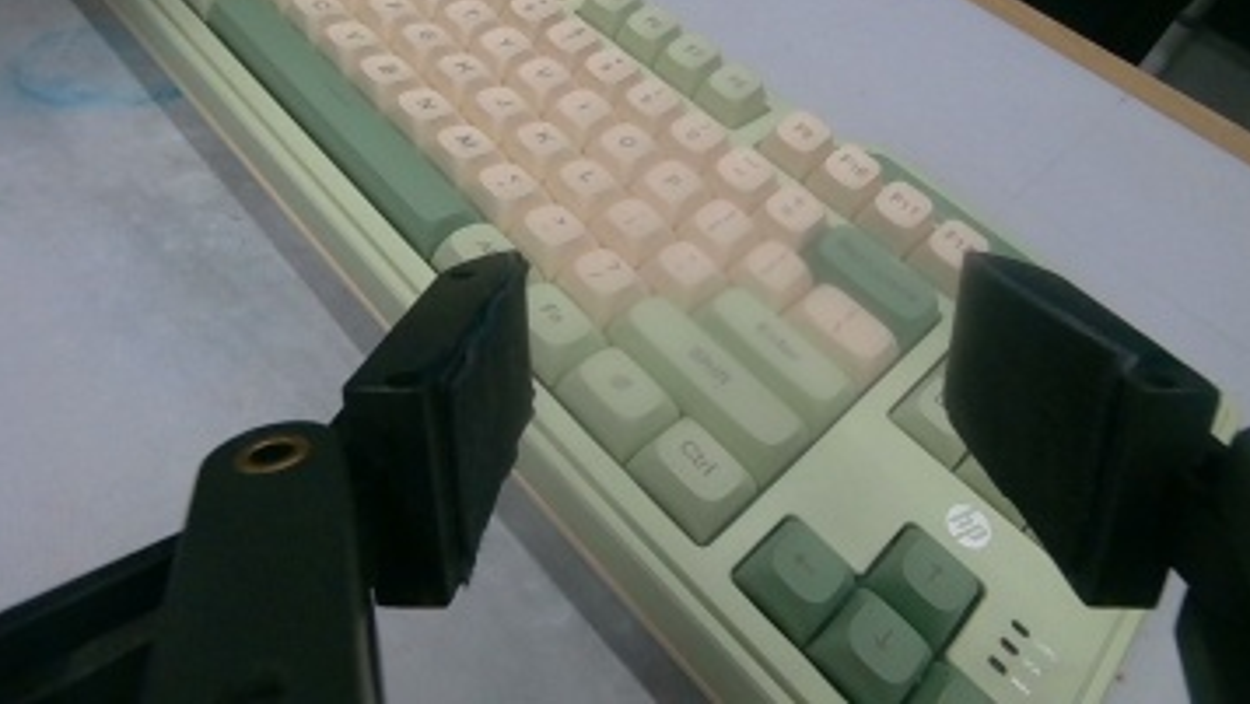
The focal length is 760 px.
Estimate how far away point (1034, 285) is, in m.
0.087
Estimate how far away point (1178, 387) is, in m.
0.069
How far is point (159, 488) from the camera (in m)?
0.156
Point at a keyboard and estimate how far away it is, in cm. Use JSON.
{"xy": [467, 99], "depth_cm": 22.2}
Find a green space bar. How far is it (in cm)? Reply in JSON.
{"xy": [365, 145], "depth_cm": 19.7}
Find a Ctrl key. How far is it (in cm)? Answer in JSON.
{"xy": [684, 467], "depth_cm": 15.5}
